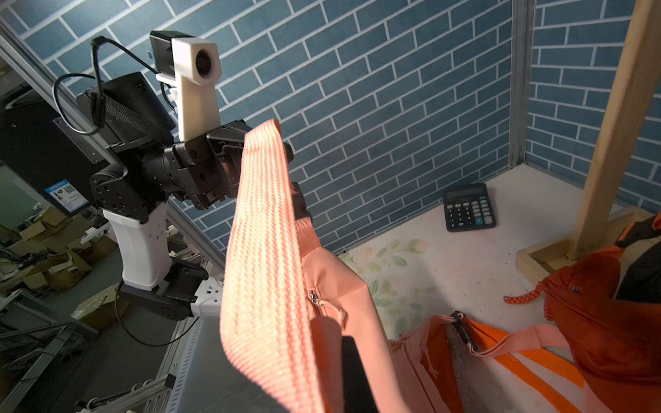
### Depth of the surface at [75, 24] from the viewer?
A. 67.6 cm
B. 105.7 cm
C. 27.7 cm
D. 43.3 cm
D.

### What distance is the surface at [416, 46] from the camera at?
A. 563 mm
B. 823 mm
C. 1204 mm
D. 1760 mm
A.

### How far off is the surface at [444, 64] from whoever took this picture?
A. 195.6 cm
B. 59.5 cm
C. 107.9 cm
B.

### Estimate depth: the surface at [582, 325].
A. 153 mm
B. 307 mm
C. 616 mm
B.

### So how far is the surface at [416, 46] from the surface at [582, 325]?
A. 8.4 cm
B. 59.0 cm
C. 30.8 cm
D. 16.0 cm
B.

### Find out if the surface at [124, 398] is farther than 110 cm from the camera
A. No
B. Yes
A.

